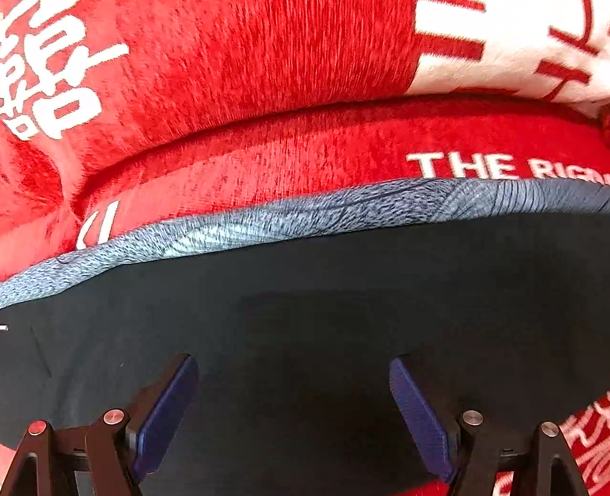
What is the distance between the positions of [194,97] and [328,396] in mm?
189

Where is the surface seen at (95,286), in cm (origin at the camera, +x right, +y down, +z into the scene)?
(-15.9, 2.6, 18.0)

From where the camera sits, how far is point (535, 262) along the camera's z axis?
0.457 feet

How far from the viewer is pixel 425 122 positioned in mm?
195

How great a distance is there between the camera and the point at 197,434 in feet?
0.425

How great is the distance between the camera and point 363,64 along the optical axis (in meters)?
0.152

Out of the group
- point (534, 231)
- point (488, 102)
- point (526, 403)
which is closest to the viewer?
point (526, 403)

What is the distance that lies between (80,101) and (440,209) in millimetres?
241

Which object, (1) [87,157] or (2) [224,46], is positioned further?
(1) [87,157]

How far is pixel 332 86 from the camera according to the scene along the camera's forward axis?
0.168m

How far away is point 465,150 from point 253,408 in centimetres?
21.8

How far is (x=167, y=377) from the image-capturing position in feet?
0.277

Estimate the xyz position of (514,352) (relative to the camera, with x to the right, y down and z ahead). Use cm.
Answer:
(11.7, 5.4, 12.3)

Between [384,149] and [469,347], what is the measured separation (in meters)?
0.138

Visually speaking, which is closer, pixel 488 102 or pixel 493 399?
pixel 493 399

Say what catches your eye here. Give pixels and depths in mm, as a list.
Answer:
- dark navy pants (290, 334): 145 mm
- red plush cover (243, 49): 135 mm

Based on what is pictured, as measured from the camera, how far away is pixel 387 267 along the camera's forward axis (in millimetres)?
152

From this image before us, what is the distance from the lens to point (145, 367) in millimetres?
149
